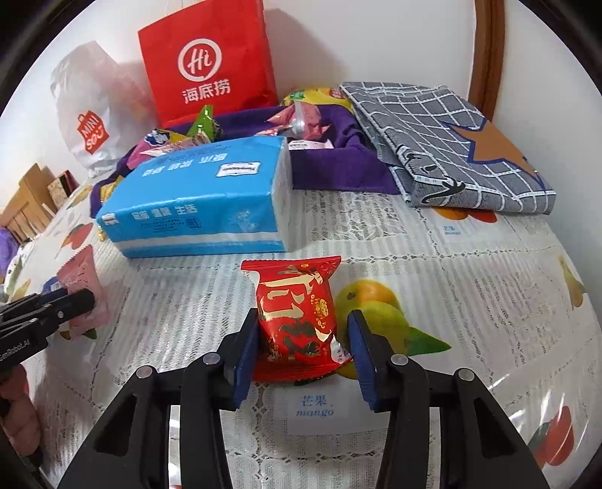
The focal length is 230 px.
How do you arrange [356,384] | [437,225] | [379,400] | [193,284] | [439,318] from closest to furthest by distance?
[379,400] → [356,384] → [439,318] → [193,284] → [437,225]

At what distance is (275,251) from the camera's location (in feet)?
0.53

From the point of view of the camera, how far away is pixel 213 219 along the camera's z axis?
134 mm

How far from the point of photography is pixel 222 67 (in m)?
0.27

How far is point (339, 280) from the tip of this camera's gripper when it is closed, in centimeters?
3.3

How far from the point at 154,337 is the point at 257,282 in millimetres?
85

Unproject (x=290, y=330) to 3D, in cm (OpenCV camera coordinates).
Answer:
(-0.7, 3.4, 10.1)

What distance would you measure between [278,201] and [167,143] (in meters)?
0.22

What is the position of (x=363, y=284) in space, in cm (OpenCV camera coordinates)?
(3.6, 1.8, 14.2)

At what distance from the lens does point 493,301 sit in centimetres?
12.2

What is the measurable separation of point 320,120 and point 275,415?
29.8cm

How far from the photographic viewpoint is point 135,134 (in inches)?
12.71

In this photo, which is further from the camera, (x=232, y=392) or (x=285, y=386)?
(x=285, y=386)

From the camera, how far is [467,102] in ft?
0.91

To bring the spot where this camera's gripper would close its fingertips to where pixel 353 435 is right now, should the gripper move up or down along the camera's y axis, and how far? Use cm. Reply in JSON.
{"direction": "down", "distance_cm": 4.7}

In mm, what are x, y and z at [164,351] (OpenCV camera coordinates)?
(-87, 59, 115)

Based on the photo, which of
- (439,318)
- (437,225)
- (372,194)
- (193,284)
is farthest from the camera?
(372,194)

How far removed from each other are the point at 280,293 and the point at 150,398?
0.07 meters

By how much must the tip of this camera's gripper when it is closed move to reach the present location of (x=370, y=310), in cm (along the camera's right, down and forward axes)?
(3.7, -0.5, 0.1)

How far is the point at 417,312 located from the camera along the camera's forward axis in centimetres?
12.6

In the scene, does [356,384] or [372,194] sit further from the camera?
[372,194]

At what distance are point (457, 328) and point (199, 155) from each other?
214 mm

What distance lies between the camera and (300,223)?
182mm

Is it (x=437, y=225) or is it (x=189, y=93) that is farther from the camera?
(x=189, y=93)

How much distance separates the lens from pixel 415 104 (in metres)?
0.31

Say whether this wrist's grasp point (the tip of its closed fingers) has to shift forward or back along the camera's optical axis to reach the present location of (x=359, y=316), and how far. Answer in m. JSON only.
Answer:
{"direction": "back", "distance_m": 0.023}

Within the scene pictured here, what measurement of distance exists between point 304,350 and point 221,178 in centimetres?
10.7
